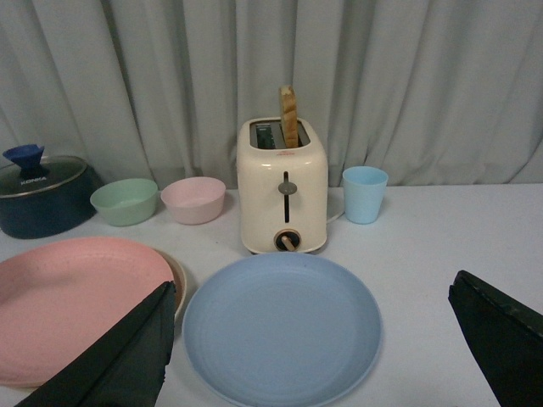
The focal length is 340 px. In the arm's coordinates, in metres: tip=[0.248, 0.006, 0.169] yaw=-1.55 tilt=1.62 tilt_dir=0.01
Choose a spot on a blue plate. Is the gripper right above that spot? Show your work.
Blue plate: pixel (280, 326)
Going straight down, the gripper lands: below the picture
Offset right in the picture ≈ -0.006 m
Offset up in the picture ≈ 0.212 m
Picture right, in the arm's axes = (cos(yaw), sin(yaw)) = (cos(-1.55), sin(-1.55)) = (0.021, -1.000)
Picture up, in the arm's axes = (-sin(yaw), cos(yaw)) = (1.000, 0.021)
Move = offset right × picture right + offset up × picture up = -0.006 × (0.021, -1.000) + 0.212 × (1.000, 0.021) = (0.212, 0.010) m
Goal = tip + move = (0.248, 0.006) + (0.212, 0.010) = (0.460, 0.016) m
Distance to move = √(0.212² + 0.010²) = 0.212 m
Lined up (within 0.02 m)? 0.212 ≥ 0.02, so no
